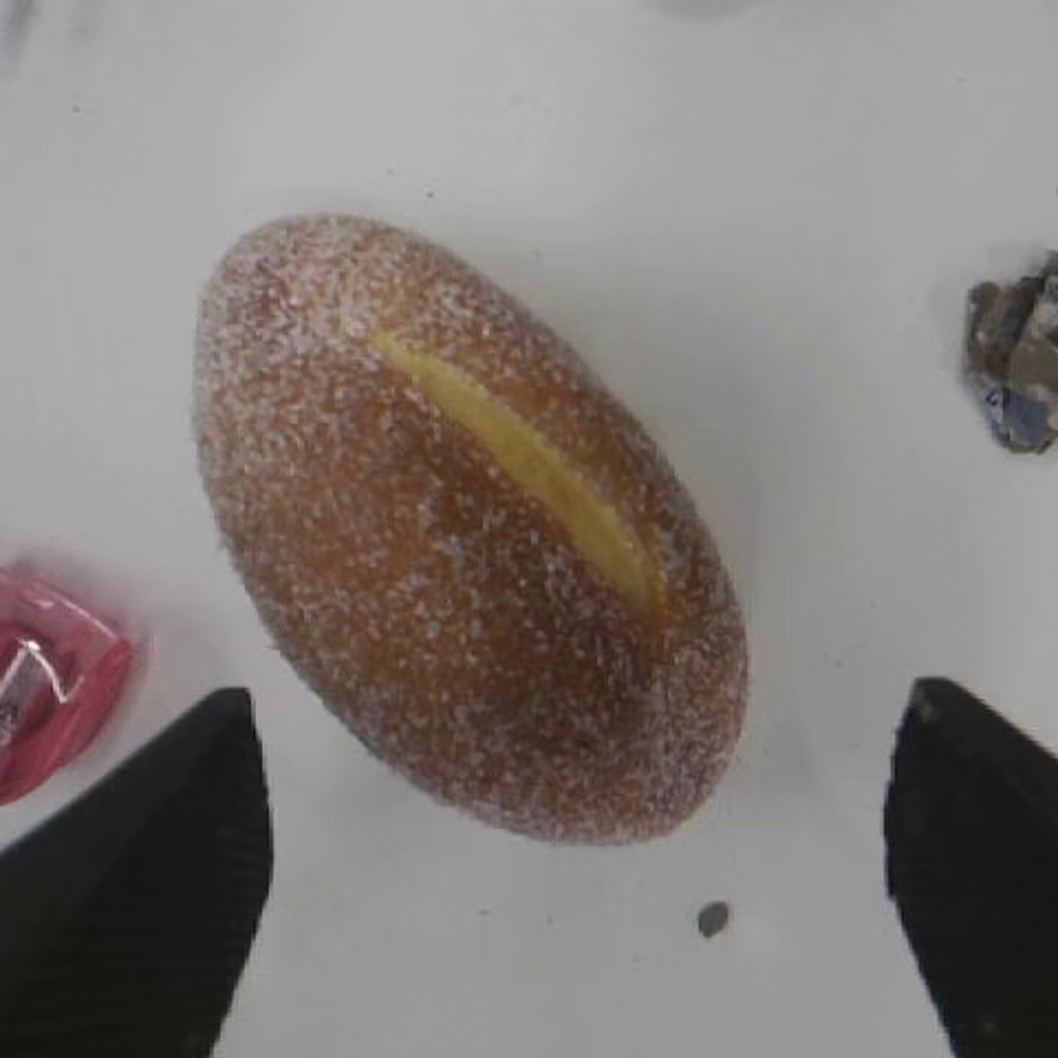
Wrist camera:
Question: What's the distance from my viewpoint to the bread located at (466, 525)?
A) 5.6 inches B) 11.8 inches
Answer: A

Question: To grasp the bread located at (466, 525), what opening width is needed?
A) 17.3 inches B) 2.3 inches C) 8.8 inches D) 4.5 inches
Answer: B

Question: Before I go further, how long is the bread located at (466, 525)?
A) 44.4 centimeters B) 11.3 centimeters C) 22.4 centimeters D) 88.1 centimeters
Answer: B

